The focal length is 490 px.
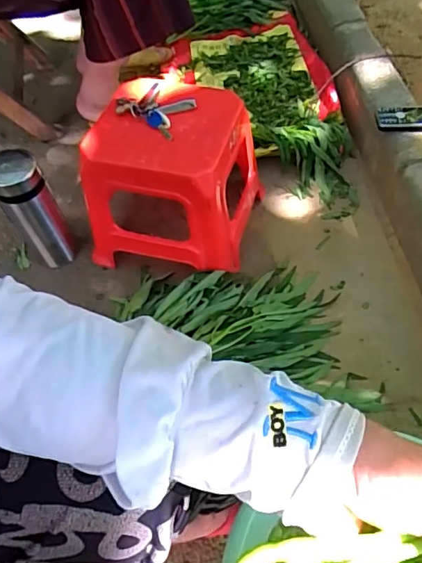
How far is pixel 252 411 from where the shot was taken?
24.2 centimetres

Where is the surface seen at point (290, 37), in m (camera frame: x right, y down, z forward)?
(0.214, -0.650, 1.268)

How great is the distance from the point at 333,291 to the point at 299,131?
1.189 ft

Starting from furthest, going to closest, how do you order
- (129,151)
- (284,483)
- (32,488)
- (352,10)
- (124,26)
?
(352,10), (124,26), (129,151), (32,488), (284,483)

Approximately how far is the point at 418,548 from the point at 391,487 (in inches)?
1.52

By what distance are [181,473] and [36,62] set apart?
1289mm

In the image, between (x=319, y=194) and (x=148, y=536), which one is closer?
(x=148, y=536)

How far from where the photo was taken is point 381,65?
101.7cm

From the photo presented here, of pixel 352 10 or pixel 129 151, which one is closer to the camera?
pixel 129 151

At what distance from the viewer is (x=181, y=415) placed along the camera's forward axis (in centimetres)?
24.6

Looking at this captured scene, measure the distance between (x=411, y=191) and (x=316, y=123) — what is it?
0.280 metres

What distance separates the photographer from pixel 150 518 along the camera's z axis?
11.75 inches

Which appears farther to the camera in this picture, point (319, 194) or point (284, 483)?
point (319, 194)

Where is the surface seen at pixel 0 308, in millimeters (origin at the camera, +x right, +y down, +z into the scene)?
(-107, 14, 257)

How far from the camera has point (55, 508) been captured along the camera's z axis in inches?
11.10

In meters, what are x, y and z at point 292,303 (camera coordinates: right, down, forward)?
(0.144, 0.038, 0.848)

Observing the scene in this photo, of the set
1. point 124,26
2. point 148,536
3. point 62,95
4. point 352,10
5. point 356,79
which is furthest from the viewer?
point 62,95

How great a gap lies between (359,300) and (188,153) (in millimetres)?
390

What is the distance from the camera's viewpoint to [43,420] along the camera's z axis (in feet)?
0.809

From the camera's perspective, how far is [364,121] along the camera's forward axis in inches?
39.18

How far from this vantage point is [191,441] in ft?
0.808

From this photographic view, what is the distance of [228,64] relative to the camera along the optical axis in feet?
4.020

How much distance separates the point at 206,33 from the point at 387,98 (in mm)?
622
